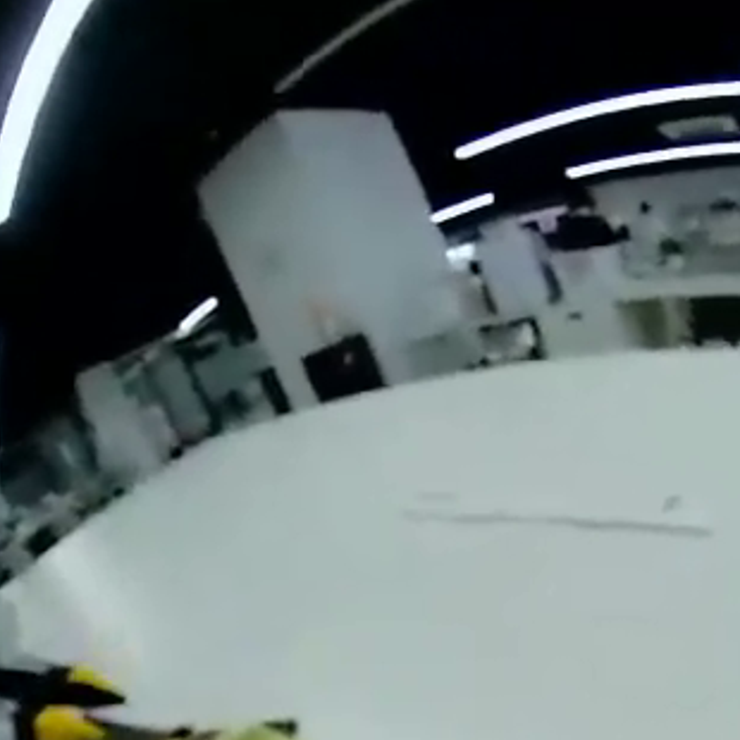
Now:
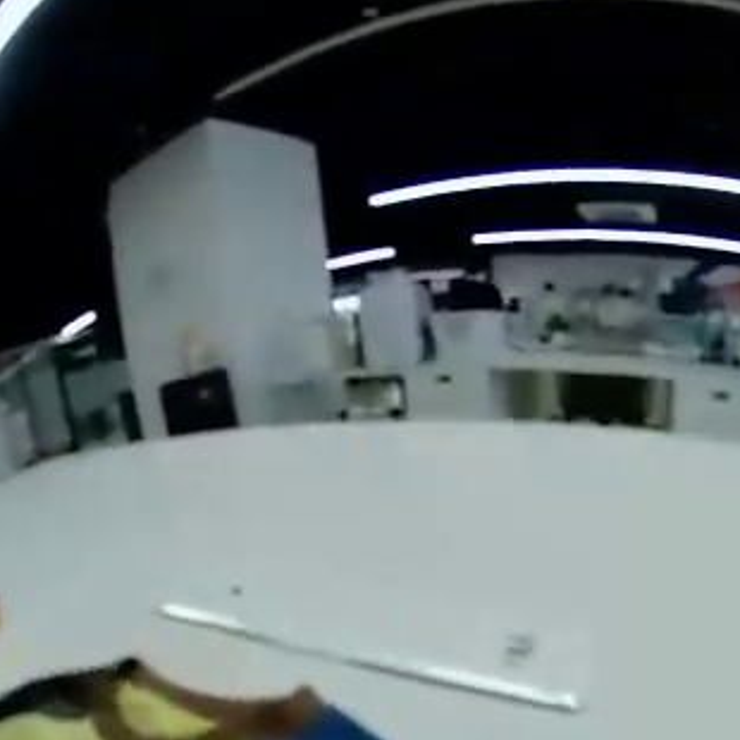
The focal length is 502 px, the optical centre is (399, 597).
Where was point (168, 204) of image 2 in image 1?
[263, 192]
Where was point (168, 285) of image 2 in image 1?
[285, 265]
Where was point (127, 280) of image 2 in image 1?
[241, 267]
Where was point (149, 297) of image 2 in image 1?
[266, 279]
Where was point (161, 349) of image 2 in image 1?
[292, 325]
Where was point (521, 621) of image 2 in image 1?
[670, 493]
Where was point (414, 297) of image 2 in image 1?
[528, 241]
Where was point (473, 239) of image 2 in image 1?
[567, 174]
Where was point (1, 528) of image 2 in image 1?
[199, 496]
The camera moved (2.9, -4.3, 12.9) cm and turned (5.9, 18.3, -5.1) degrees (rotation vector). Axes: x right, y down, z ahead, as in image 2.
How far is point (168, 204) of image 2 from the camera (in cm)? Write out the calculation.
In image 1: (263, 192)
Lens distortion: too large to triangulate
Depth by eye ≈ 198.5 cm
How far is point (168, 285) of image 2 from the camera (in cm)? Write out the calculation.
In image 1: (285, 265)
Lens distortion: too large to triangulate
Depth by eye ≈ 225.8 cm
